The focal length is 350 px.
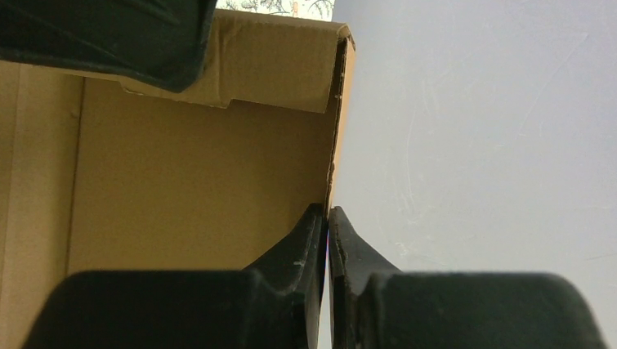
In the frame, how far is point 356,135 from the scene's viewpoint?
54.4 cm

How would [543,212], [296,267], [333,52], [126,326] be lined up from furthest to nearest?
[543,212] → [333,52] → [296,267] → [126,326]

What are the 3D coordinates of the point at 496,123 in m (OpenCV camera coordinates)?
(0.264, -0.072, 0.480)

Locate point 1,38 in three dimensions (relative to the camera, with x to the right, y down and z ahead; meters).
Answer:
(-0.054, -0.024, 0.064)

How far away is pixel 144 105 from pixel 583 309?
18.1 cm

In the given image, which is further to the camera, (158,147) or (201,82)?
(158,147)

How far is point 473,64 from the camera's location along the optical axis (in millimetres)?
485

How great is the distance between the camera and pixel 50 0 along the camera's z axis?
0.217 ft

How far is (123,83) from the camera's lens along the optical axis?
163mm

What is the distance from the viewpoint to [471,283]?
0.032 meters

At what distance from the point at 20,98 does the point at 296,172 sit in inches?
4.73

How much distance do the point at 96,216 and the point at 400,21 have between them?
0.479 m

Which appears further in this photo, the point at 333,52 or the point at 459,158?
the point at 459,158

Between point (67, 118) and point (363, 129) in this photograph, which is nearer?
point (67, 118)

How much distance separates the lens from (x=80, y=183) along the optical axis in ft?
0.600

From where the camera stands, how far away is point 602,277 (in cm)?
45.1

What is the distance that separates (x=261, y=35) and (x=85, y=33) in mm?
60

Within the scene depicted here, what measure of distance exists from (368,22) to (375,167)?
8.64 inches

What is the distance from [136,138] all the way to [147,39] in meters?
0.095

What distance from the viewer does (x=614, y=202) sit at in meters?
0.440

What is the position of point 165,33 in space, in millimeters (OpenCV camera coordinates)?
(-38, -37, 95)

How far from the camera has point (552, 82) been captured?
1.489 feet

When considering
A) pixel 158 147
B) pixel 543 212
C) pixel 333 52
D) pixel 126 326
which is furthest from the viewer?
pixel 543 212
